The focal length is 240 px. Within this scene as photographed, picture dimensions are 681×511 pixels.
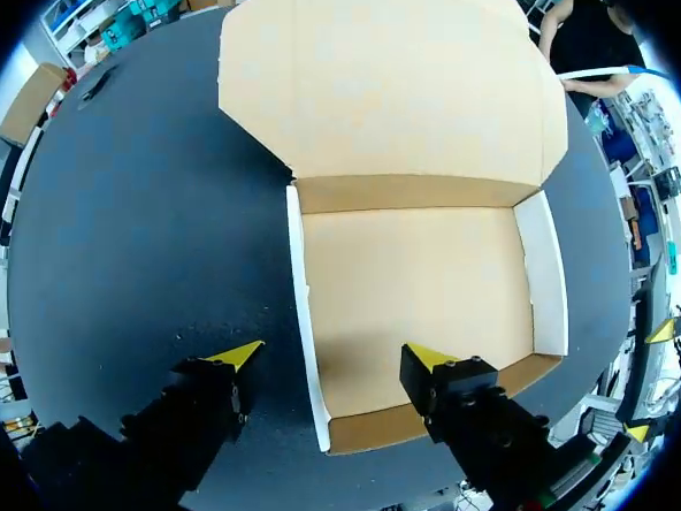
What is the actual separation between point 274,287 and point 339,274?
4.1 centimetres

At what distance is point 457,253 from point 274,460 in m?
0.197

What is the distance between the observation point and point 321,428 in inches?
3.80

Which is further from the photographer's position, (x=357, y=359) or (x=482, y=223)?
(x=482, y=223)

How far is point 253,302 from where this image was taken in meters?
0.141

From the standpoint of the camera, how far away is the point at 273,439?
0.407ft

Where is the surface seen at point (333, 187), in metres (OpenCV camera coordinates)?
(-0.004, -0.036, 0.125)

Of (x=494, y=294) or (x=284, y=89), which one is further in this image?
(x=494, y=294)

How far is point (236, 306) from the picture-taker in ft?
0.455

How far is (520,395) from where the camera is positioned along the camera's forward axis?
0.146 m

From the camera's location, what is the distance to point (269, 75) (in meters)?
0.087

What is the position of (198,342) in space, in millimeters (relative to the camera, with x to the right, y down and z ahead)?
(-92, 56, 131)

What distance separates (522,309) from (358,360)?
14.5 cm

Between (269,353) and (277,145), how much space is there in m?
0.117

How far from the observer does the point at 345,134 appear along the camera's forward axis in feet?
0.348

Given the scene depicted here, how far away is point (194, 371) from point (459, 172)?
15.9 cm

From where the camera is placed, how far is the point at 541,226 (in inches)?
5.69

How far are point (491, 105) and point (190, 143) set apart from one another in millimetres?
220

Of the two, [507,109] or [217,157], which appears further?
[217,157]

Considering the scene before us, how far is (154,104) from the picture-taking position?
6.29 inches

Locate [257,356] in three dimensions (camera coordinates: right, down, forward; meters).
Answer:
(-0.035, 0.043, 0.093)
